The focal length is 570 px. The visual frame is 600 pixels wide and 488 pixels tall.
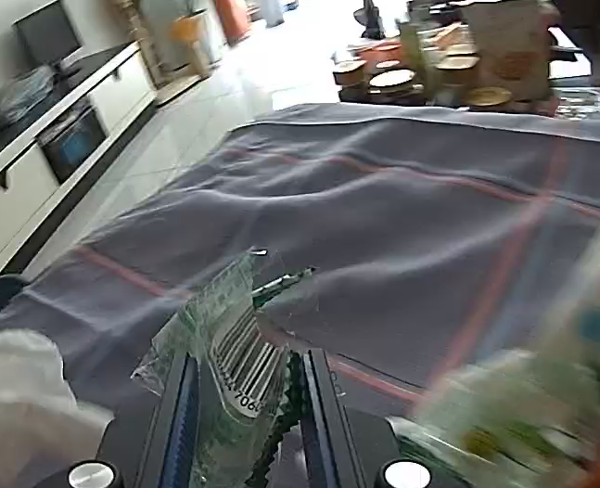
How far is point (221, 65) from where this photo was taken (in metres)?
3.335

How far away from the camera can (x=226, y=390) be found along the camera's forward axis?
0.119 metres

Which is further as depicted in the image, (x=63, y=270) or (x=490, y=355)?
(x=63, y=270)

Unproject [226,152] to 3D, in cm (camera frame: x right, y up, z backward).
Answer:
(-5.9, 7.4, -45.5)

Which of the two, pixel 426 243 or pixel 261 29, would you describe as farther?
pixel 261 29

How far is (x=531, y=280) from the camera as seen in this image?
25.8cm

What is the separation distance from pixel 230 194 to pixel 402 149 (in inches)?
4.69

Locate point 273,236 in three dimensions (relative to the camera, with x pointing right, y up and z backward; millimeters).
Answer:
(-16, 5, -333)

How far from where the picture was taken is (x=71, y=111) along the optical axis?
7.362 feet

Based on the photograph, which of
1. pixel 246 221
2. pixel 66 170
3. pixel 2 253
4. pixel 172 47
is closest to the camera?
pixel 246 221

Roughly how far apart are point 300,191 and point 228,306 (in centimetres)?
24.0

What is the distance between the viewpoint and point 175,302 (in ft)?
0.996

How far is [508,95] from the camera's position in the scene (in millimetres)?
935

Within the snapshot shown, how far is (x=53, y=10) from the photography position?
8.258 ft

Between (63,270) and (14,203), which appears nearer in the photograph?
(63,270)

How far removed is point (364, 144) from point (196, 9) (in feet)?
10.411

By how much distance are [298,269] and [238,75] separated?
2982mm

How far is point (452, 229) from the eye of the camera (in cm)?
30.1

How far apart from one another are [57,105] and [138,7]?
1148mm

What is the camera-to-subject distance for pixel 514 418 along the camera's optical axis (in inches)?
6.34

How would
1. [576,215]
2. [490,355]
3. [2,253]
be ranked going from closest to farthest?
[490,355] < [576,215] < [2,253]

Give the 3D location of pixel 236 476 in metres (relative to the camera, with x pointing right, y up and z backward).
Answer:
(-0.013, -0.049, -0.114)
